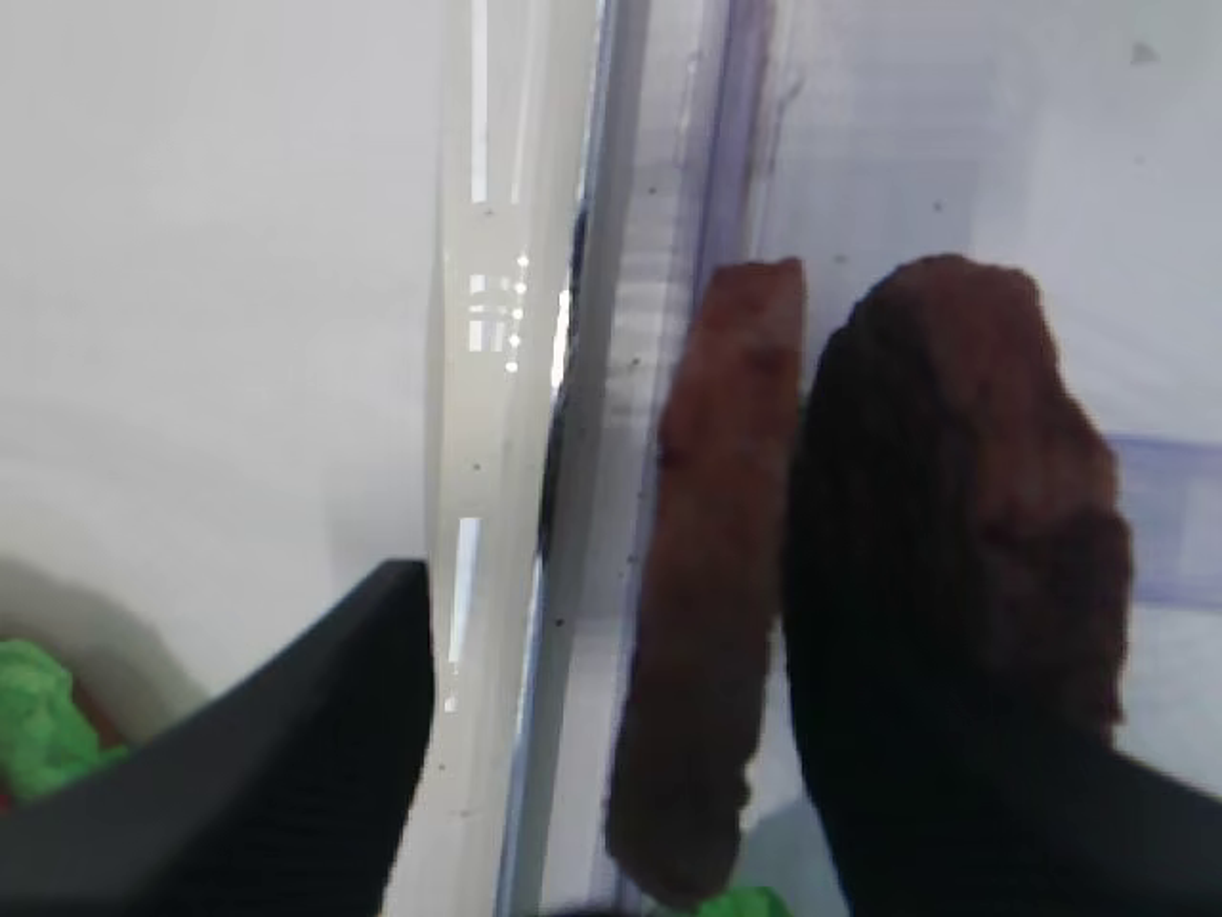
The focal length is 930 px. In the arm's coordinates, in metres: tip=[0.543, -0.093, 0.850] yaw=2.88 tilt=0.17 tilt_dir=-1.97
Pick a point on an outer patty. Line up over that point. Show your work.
Outer patty: pixel (955, 518)
Going straight down, the gripper lands at: (613, 620)
Error right in the picture: about 0.035 m
Error up in the picture: about 0.020 m
Picture right, in the arm's axes = (cos(yaw), sin(yaw)) = (cos(2.88), sin(2.88)) = (-0.966, 0.259)
Picture up, in the arm's axes = (-sin(yaw), cos(yaw)) = (-0.259, -0.966)
Move = error right * picture right + error up * picture up = 0.035 * (-0.966, 0.259) + 0.020 * (-0.259, -0.966) = (-0.039, -0.010) m
Goal = tip + move = (0.543, -0.093) + (-0.039, -0.010) = (0.504, -0.103) m
Length of the move = sqrt((-0.039)^2 + (-0.010)^2) = 0.040 m
Lined up before moving (within 0.02 m)? 0.040 >= 0.02, so no
